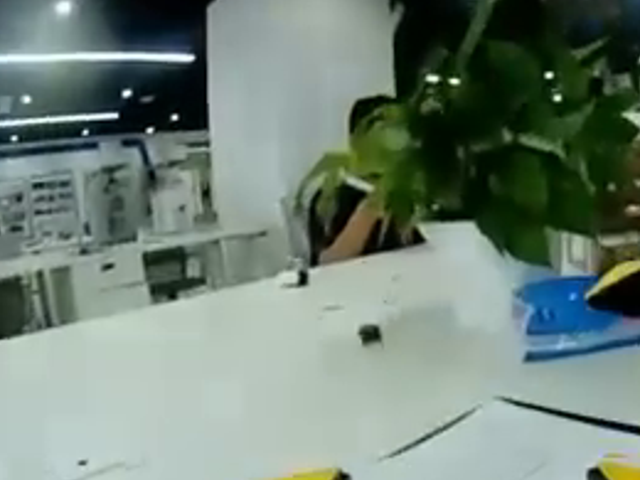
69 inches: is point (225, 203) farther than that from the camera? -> Yes
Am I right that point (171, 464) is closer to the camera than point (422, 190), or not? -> Yes
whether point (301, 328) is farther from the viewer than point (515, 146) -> Yes
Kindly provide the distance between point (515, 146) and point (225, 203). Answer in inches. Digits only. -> 138.1
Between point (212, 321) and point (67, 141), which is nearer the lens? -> point (212, 321)
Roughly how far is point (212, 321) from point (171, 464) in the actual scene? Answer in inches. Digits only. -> 17.9
